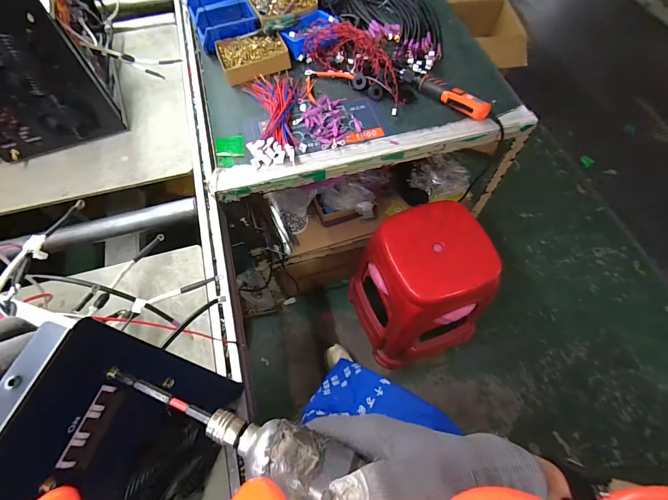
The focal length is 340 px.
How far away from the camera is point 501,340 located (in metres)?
1.33

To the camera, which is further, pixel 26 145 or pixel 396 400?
pixel 26 145

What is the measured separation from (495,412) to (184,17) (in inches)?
65.17

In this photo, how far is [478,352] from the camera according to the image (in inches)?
52.09

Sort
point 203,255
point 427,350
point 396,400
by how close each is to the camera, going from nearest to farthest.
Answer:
point 396,400, point 203,255, point 427,350

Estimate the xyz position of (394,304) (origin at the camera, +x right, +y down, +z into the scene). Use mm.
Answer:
(169, 151, 946)

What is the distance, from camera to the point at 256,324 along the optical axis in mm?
1332

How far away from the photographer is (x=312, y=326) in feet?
4.40

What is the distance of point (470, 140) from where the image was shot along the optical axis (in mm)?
811

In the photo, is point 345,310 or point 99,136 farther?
point 345,310

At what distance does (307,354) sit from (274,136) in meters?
0.87

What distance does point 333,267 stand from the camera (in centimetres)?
136.4

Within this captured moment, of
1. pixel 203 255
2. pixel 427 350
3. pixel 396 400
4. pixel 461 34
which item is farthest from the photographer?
pixel 427 350

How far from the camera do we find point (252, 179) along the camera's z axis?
2.425 ft

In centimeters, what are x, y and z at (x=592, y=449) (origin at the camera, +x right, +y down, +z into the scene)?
(83.8, 64.7, 109.8)

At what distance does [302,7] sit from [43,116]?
0.70 m

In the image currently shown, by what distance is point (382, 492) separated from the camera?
6.51 inches

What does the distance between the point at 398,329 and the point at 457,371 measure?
40.3 cm

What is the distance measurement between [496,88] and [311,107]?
48.5cm

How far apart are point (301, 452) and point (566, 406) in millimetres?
1405

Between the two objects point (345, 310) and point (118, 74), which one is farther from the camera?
point (345, 310)

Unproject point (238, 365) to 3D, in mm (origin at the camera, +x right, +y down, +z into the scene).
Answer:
(-165, 200, 587)

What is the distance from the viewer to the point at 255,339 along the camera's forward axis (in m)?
1.31
